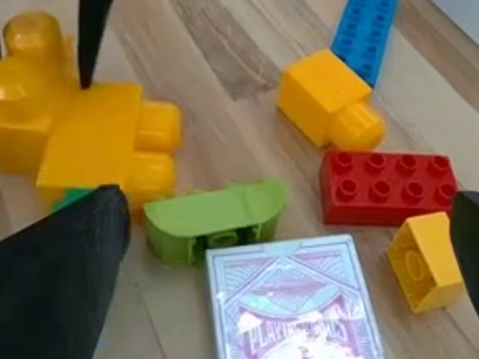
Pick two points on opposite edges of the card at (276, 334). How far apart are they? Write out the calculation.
True size: about 6.5 cm
Edge pixels: (215, 342), (376, 323)
Apparent size = sqrt((376 - 215)^2 + (342 - 323)^2) = 162 px
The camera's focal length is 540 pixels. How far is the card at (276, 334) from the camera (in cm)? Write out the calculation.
Distance = focal length * true size / apparent size = 540 * 6.5 / 162 = 21.7 cm
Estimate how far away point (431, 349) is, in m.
0.232
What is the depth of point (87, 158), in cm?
24.3
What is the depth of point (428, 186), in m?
0.264
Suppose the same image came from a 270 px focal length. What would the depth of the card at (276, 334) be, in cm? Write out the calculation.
Distance = focal length * true size / apparent size = 270 * 6.5 / 162 = 10.8 cm
